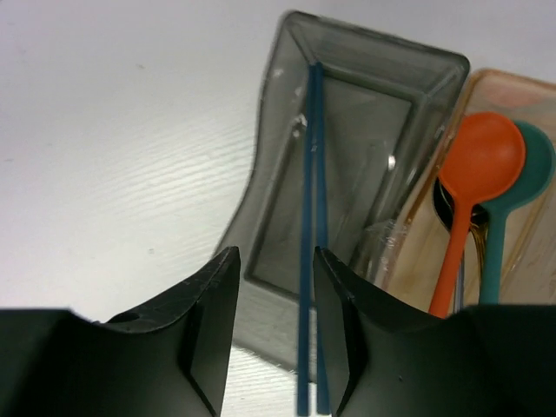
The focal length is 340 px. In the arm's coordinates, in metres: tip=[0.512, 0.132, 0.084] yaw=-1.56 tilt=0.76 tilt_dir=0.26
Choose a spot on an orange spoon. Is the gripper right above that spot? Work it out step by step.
Orange spoon: at (485, 158)
Spot straight below the gripper: (304, 225)
Error right in the picture ≈ 0.094 m
Error up in the picture ≈ 0.040 m
Picture right, in the arm's axes = (cos(yaw), sin(yaw)) = (cos(-1.56), sin(-1.56)) = (0.011, -1.000)
Picture up, in the arm's axes = (-sin(yaw), cos(yaw)) = (1.000, 0.011)
Move = error right · picture right + error up · picture up = 0.094 · (0.011, -1.000) + 0.040 · (1.000, 0.011) = (0.041, -0.094) m
New position = tip + move = (0.512, 0.132) + (0.041, -0.094) = (0.553, 0.038) m
Length of the move = √(0.041² + (-0.094)²) = 0.103 m
Lined up (within 0.02 m)? 0.103 ≥ 0.02, so no
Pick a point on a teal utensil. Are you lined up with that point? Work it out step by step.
Teal utensil: at (537, 173)
Spot straight below the gripper: (304, 225)
Error right in the picture ≈ 0.117 m
Error up in the picture ≈ 0.033 m
Picture right, in the arm's axes = (cos(yaw), sin(yaw)) = (cos(-1.56), sin(-1.56)) = (0.011, -1.000)
Picture up, in the arm's axes = (-sin(yaw), cos(yaw)) = (1.000, 0.011)
Move = error right · picture right + error up · picture up = 0.117 · (0.011, -1.000) + 0.033 · (1.000, 0.011) = (0.034, -0.117) m
New position = tip + move = (0.512, 0.132) + (0.034, -0.117) = (0.546, 0.015) m
Length of the move = √(0.034² + (-0.117)²) = 0.122 m
Lined up (within 0.02 m)? 0.122 ≥ 0.02, so no
